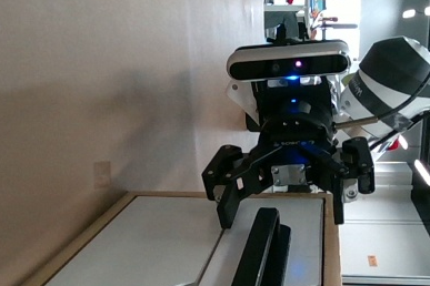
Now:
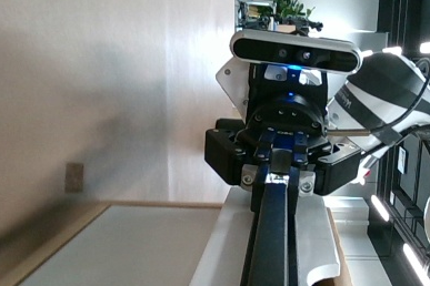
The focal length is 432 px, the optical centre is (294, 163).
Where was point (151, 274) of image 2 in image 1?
[165, 264]
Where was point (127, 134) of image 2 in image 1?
[151, 127]
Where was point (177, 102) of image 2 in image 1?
[202, 88]
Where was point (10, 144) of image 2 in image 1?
[41, 154]
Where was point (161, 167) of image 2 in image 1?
[189, 152]
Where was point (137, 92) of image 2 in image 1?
[159, 86]
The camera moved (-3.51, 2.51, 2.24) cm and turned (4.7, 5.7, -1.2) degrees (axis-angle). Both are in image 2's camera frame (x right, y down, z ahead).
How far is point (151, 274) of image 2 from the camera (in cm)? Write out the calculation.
Same point in image 1: (165, 264)
Lens distortion: small
Without the rotation = (165, 264) rotated by (-4.7, -5.7, 1.2) degrees = (110, 303)
Parallax in x = 110 - 151 = -41 px
Pixels from centre = 110 - 294 = -184 px
Depth = (focal length × move right - pixels from centre × move ahead) / parallax = (432 × (-3.51) - (-184) × 2.24) / (-41) = (-1516.32 - (-412.16)) / (-41) = -1104.16 / (-41) = 26.9 cm
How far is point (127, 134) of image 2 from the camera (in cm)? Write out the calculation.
Same point in image 1: (151, 127)
Lens distortion: small
Without the rotation = (151, 127) rotated by (-4.7, -5.7, 1.2) degrees = (103, 158)
Parallax in x = 103 - 127 = -24 px
Pixels from centre = 103 - 294 = -191 px
Depth = (focal length × move right - pixels from centre × move ahead) / parallax = (432 × (-3.51) - (-191) × 2.24) / (-24) = (-1516.32 - (-427.84)) / (-24) = -1088.48 / (-24) = 45.4 cm
